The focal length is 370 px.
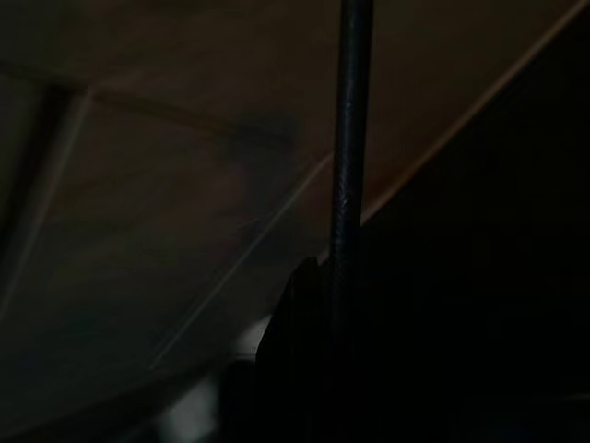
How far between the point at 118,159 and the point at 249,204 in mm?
152

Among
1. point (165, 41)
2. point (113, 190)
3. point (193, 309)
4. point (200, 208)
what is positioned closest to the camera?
point (165, 41)

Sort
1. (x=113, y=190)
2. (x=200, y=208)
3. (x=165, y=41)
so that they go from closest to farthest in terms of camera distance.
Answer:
(x=165, y=41)
(x=113, y=190)
(x=200, y=208)

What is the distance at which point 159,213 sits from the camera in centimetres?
29.5

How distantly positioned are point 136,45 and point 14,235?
0.146 meters

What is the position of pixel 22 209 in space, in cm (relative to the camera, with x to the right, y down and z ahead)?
(-16.1, -0.2, 22.1)

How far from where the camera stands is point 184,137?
0.250 m

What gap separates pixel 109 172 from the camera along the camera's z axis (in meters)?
0.235

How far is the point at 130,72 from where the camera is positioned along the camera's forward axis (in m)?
0.193

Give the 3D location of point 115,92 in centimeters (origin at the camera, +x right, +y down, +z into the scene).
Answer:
(-9.4, -6.5, 19.7)

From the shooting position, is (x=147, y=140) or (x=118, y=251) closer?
(x=147, y=140)

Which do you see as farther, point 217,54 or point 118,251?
point 118,251

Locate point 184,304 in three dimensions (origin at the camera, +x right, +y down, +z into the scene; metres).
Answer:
(-0.134, 0.112, 0.461)

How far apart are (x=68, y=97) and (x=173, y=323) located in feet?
1.207

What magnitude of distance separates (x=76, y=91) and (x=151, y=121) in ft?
0.149

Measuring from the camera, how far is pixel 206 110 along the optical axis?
0.242 meters

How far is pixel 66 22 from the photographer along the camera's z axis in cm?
15.9

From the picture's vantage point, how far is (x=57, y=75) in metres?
0.173

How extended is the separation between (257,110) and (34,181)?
5.79 inches

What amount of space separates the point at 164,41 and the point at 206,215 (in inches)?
6.79

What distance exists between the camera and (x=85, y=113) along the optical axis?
0.196 meters

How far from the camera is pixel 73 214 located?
0.245 metres
